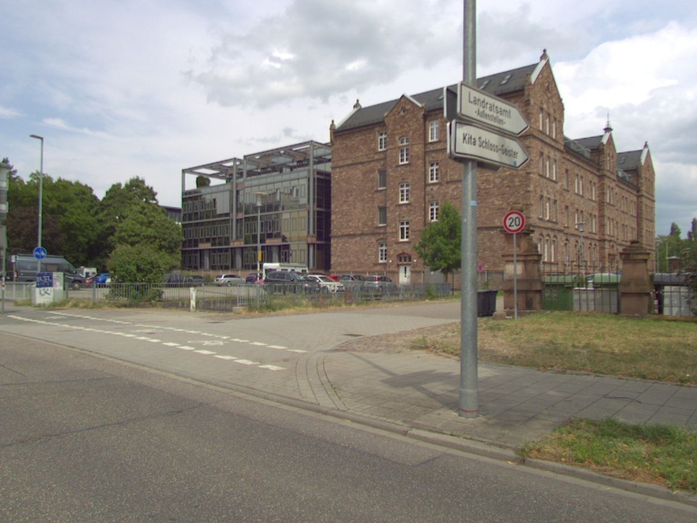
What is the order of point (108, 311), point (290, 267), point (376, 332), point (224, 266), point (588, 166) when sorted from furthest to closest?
point (224, 266) > point (588, 166) > point (290, 267) > point (108, 311) > point (376, 332)

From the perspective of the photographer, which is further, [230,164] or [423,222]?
[230,164]

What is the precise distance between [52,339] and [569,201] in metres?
56.7

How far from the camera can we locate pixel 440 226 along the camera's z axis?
146ft

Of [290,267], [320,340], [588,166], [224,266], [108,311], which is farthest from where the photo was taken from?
[224,266]

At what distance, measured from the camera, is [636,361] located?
938 centimetres

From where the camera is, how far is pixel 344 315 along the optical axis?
2146 cm

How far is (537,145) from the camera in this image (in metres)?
49.8

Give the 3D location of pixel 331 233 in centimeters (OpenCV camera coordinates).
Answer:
(-200, -305, 6184)

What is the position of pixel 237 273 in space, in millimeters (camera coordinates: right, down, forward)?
(-14799, 1490, 71370)

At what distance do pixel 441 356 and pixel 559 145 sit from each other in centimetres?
5008

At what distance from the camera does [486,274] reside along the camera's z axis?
4627cm

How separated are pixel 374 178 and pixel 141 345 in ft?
162

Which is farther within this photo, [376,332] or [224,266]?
[224,266]

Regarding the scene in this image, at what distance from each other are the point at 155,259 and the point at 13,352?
1662 cm

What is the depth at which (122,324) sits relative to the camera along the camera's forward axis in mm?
17084

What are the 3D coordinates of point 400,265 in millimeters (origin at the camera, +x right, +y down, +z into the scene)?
(5152, 403, 55701)

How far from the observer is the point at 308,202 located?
213 feet

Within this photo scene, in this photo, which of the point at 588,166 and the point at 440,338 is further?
the point at 588,166

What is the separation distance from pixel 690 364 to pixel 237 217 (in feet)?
221

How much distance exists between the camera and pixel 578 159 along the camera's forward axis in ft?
203

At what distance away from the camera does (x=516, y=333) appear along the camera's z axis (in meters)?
12.9

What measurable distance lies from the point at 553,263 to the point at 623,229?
68.7 meters
